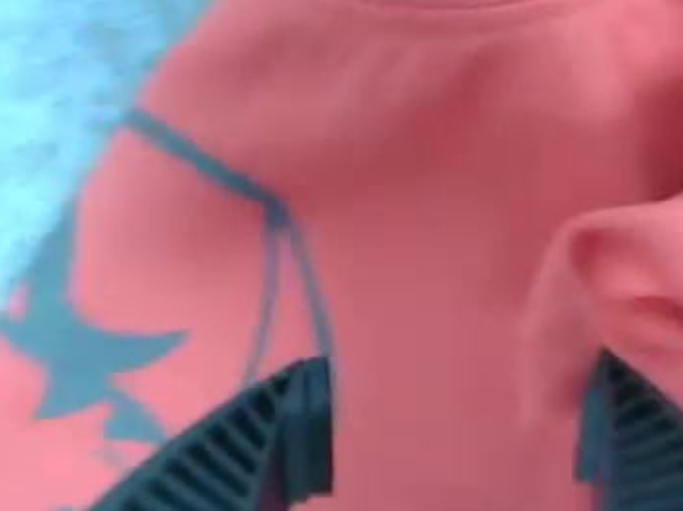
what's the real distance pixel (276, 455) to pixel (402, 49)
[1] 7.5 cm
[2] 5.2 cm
[1]
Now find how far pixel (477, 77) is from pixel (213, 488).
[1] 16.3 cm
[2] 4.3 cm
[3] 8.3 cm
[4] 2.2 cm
[3]
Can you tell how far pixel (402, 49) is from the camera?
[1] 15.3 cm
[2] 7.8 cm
[1]
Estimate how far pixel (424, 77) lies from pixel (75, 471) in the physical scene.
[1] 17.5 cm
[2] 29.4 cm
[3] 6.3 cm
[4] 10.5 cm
[4]
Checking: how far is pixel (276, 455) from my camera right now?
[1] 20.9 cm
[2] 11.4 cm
[2]
